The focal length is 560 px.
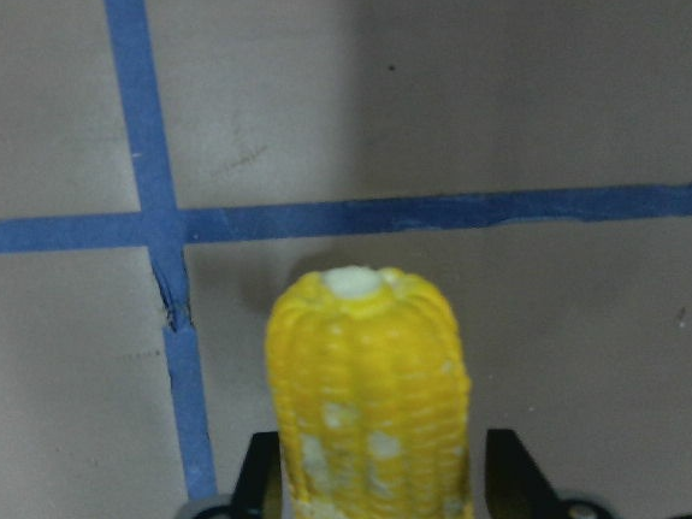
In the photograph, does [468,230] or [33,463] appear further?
[33,463]

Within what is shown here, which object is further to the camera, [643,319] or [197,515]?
[643,319]

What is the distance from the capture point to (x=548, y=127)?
154 mm

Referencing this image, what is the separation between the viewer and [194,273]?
169 millimetres

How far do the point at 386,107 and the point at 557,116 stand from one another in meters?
0.047

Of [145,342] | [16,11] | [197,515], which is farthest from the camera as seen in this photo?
[145,342]

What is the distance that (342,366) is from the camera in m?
0.130

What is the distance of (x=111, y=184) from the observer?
0.514 ft

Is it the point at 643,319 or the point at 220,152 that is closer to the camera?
the point at 220,152

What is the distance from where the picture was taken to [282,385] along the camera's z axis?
138 millimetres

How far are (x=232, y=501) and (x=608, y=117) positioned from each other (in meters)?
0.136

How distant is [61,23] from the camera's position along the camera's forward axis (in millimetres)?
141

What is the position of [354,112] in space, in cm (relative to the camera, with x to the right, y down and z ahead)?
(0.2, -3.9, 15.1)

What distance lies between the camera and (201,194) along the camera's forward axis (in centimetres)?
15.9

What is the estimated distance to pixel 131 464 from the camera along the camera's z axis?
7.38 inches

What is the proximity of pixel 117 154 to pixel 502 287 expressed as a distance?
117 mm

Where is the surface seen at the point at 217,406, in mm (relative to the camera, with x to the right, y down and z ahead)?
(-42, 48, 184)

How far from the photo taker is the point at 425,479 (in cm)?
13.6

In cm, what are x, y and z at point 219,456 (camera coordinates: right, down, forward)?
(-4.3, 6.7, 19.1)

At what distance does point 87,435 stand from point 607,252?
17.4cm

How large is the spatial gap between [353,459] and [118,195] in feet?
0.315

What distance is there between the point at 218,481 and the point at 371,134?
12.9 cm

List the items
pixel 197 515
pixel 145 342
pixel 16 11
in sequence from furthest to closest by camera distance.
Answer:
pixel 145 342 → pixel 16 11 → pixel 197 515
